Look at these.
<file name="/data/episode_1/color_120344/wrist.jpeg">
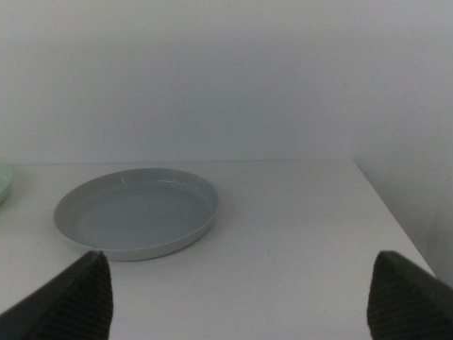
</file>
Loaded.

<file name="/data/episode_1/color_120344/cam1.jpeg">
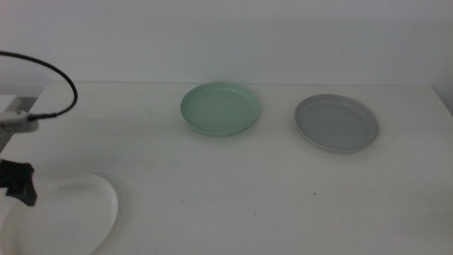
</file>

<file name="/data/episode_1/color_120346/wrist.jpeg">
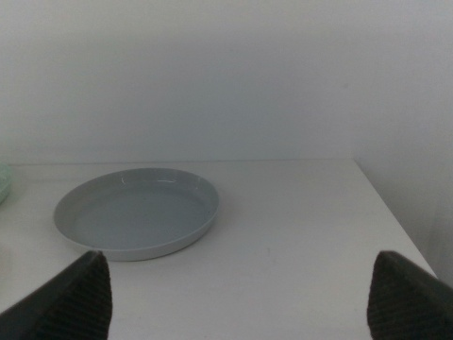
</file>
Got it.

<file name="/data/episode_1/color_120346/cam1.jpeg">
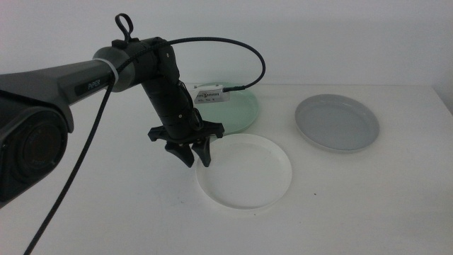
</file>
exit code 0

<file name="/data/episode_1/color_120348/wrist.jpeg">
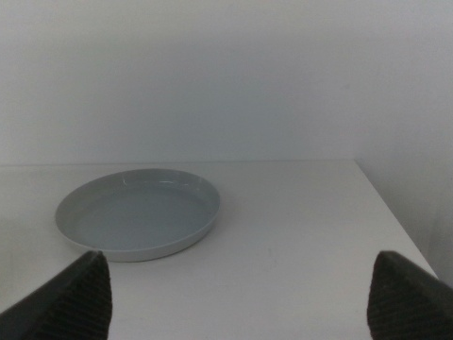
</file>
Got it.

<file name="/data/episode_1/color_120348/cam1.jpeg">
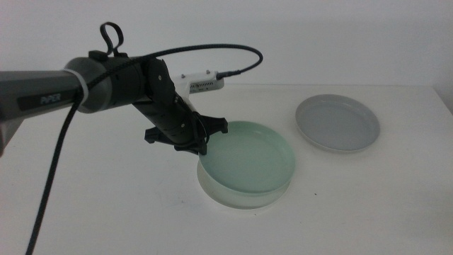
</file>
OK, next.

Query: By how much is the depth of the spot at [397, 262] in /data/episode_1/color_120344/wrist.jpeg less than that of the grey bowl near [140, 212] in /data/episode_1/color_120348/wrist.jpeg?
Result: 400mm
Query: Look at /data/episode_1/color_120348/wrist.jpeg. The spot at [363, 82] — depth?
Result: 612mm
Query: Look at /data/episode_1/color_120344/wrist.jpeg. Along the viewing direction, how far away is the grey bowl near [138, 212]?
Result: 509mm
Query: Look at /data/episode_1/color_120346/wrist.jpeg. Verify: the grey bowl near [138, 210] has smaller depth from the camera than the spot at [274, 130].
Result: Yes
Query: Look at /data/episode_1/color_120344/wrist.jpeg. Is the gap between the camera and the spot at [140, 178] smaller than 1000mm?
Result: Yes
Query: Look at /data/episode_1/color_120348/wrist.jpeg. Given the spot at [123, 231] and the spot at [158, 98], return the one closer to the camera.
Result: The spot at [123, 231]
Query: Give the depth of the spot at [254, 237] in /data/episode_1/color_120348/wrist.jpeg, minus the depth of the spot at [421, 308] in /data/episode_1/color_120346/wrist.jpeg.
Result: 372mm
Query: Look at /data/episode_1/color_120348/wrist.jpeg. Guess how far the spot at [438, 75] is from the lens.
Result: 612mm
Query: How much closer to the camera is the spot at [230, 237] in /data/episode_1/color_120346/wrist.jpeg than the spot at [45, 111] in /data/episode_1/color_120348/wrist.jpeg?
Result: 140mm
